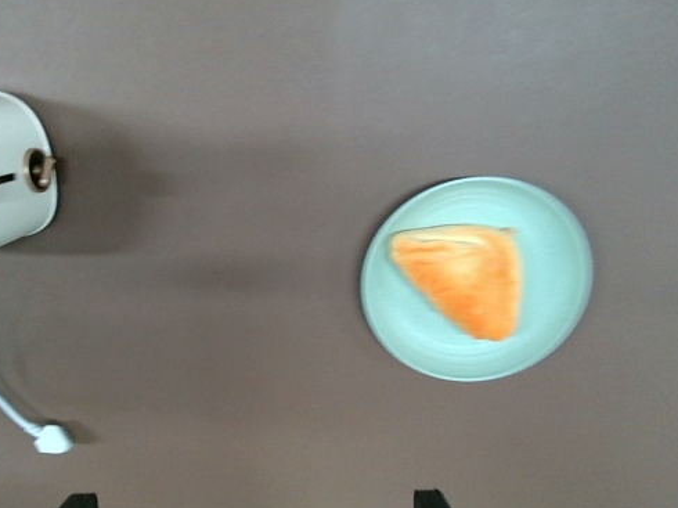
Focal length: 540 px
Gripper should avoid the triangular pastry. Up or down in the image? Down.
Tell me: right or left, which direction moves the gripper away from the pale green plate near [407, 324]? Left.
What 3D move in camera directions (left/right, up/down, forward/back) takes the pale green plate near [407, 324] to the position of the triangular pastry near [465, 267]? Right by 0.039 m, then up by 0.052 m, then back by 0.060 m.
